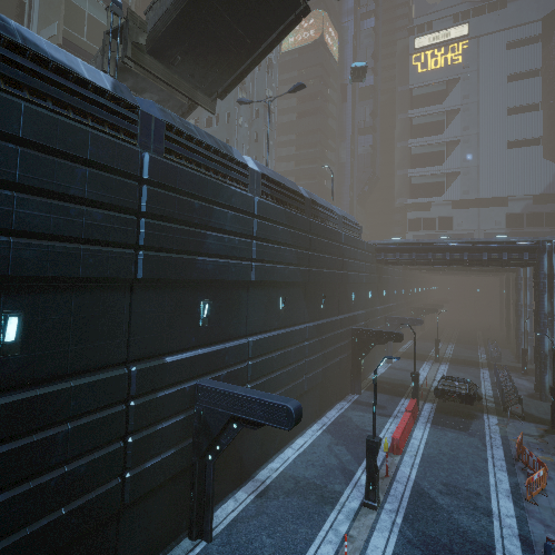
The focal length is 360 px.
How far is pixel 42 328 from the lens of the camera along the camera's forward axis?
7.60 m

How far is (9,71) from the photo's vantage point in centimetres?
685

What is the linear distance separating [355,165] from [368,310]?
46.5 m

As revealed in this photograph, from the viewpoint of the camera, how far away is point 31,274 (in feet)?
23.4

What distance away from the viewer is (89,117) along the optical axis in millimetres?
8600

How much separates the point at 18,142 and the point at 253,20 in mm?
12013

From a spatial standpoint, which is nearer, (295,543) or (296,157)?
(295,543)

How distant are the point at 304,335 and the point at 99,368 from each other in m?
12.3

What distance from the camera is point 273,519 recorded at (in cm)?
1313

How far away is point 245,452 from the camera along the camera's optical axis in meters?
15.3

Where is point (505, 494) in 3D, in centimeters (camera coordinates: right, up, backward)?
(927, -881, -1585)

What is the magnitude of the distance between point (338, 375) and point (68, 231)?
2177 centimetres

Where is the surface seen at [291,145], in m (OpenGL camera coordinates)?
(2.49, 24.47, -64.17)

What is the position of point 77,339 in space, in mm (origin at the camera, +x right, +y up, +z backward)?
(-4807, -1469, -8335)

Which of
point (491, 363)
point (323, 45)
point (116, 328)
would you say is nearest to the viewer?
point (116, 328)

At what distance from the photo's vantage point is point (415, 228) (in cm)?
7060

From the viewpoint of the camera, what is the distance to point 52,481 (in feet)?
25.7

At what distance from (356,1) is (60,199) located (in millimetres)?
85154

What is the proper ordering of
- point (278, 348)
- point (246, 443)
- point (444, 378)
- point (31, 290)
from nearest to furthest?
point (31, 290)
point (246, 443)
point (278, 348)
point (444, 378)

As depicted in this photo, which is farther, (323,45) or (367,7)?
(367,7)

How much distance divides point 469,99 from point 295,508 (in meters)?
75.4

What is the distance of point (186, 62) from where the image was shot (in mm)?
14785

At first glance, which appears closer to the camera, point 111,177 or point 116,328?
point 111,177
